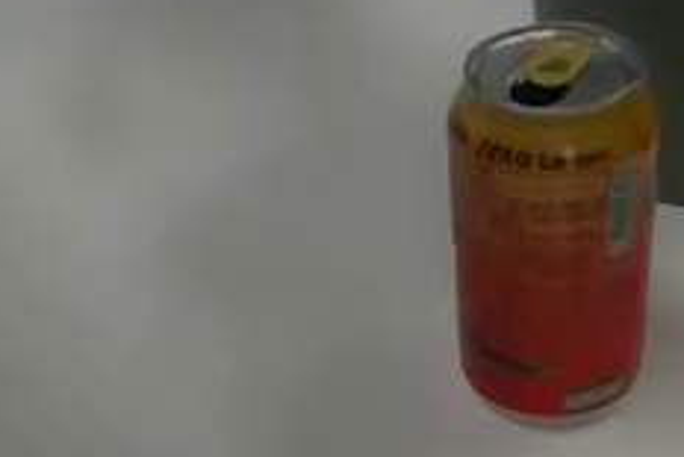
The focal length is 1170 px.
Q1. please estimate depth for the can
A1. 33.0 centimeters

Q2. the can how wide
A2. 6.2 centimeters

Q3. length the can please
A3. 12.9 centimeters

